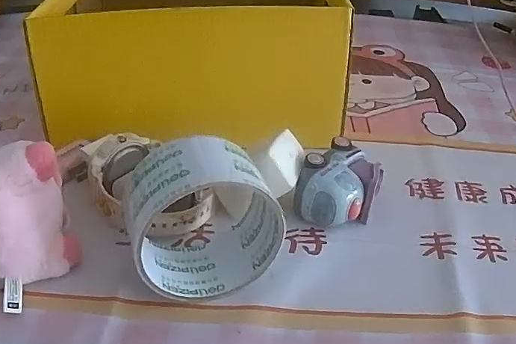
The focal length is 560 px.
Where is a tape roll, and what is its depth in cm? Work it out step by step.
Location: (210, 269)
Edges: (184, 138), (222, 295)
Span in the image = √((222 - 184)² + (295 - 138)²) = 162 px
Actual span ≈ 9.3 cm
Depth = focal length × actual span / span in the image = 560 × 9.3 / 162 = 32.1 cm
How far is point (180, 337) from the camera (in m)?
0.297
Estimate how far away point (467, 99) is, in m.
0.521
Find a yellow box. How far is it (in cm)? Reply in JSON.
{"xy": [236, 47], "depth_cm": 38.1}
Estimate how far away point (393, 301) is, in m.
0.316
